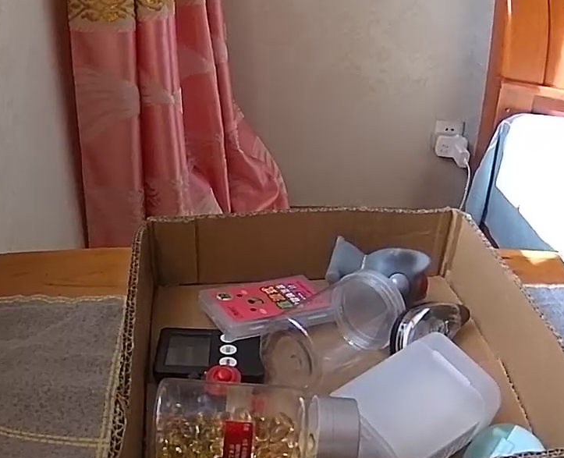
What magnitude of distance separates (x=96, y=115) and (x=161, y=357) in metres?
0.606

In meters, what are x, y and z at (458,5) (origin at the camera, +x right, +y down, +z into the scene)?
(0.476, -0.594, 1.408)

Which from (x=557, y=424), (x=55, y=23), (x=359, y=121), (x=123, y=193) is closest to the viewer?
(x=557, y=424)

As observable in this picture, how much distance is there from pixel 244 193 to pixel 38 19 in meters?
0.681

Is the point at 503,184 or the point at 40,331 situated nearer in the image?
the point at 40,331

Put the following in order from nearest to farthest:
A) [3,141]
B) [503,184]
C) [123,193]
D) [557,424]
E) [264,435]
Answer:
[264,435], [557,424], [3,141], [123,193], [503,184]

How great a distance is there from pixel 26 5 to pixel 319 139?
3.211ft

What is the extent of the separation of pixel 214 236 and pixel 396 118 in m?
1.208

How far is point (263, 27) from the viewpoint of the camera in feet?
4.522

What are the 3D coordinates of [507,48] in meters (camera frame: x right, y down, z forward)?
(0.548, -0.444, 1.282)

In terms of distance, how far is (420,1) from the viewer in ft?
4.574

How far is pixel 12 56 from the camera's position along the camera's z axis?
0.606 meters

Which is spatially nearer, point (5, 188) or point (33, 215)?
point (5, 188)

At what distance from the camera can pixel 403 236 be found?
463 millimetres

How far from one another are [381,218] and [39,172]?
1.554ft

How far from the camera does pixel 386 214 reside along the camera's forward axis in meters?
0.450

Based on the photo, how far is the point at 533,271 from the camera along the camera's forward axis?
52.7 centimetres

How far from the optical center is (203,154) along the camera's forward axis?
1.137 meters

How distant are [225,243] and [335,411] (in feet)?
0.695

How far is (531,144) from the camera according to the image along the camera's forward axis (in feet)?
4.006

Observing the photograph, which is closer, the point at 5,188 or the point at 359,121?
the point at 5,188

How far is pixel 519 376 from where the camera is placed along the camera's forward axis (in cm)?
35.5

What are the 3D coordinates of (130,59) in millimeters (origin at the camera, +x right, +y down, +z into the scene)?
(-214, -258, 824)
